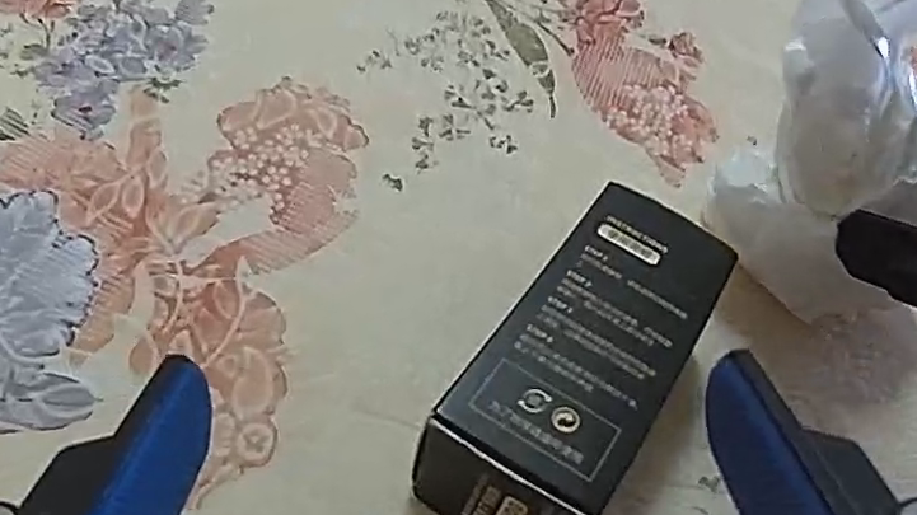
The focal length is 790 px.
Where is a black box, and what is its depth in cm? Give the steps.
Location: (572, 375)
Endpoints: (496, 327), (654, 422)
Span in pixels = √((654 - 496)² + (422 - 327)²) = 184 px
Real span ≈ 3.8 cm
Distance from the camera = focal length × real span / span in pixels = 790 × 3.8 / 184 = 16.3 cm
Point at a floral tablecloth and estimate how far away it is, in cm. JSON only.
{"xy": [261, 42], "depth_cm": 27.3}
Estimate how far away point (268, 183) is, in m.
0.229
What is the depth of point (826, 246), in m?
0.198
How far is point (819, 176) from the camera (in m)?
0.191
